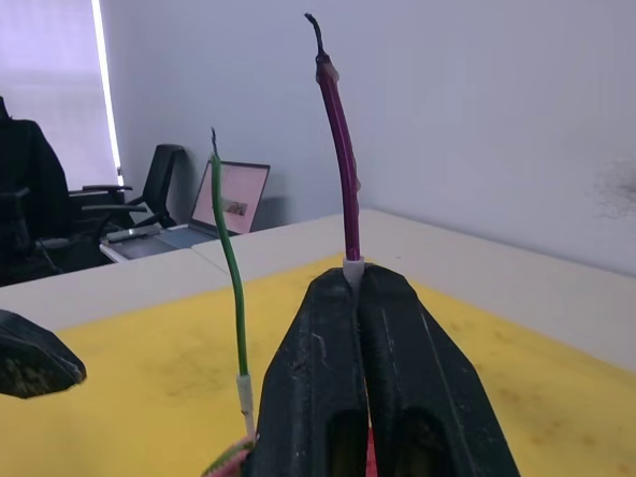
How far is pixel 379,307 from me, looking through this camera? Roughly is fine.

Roughly 8 centimetres from the viewpoint.

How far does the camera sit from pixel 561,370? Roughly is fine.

It's 32 centimetres away.

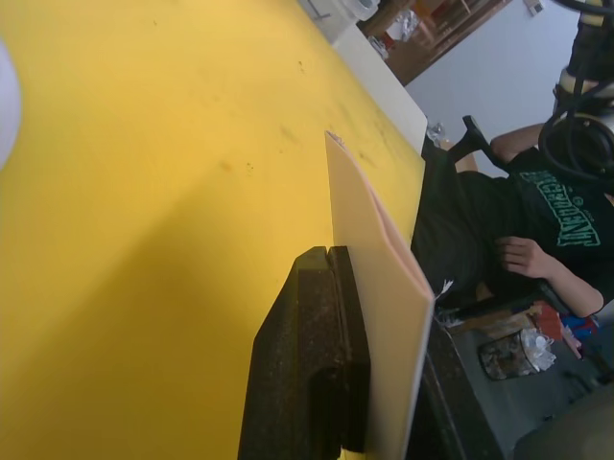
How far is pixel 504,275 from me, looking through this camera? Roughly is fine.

Roughly 95 centimetres from the viewpoint.

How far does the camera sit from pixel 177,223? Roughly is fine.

It's 15 centimetres away.

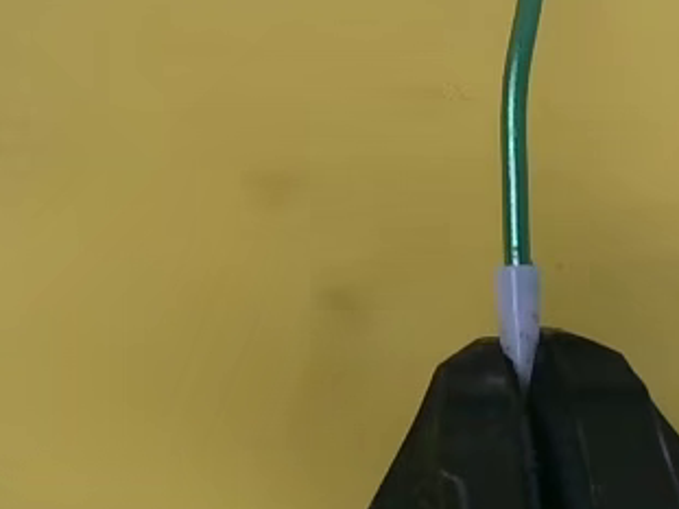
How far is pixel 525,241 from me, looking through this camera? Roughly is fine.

Roughly 10 centimetres from the viewpoint.

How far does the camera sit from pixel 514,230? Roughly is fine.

It's 10 centimetres away.

